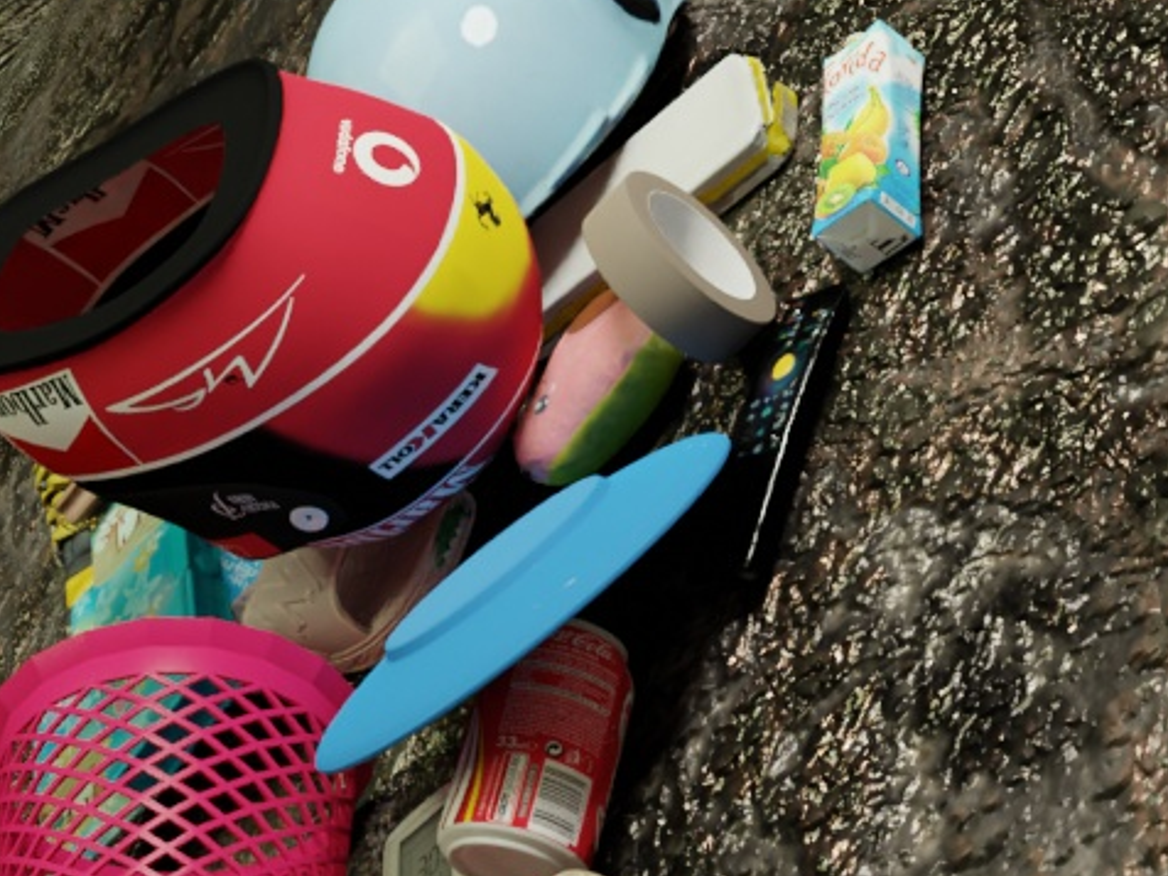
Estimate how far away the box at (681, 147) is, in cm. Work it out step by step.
Endpoints: (542, 298), (796, 95)
Actual size ≈ 16.9 cm
Apparent size = √((796 - 542)² + (298 - 95)²) = 325 px
Focal length ≈ 2250 px
Distance from the camera = focal length · actual size / apparent size = 2250 · 16.9 / 325 = 117.0 cm
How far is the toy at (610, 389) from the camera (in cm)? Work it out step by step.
Endpoints: (647, 325), (526, 473)
Actual size ≈ 9.1 cm
Apparent size = √((647 - 526)² + (473 - 325)²) = 191 px
Distance from the camera = focal length · actual size / apparent size = 2250 · 9.1 / 191 = 107.2 cm
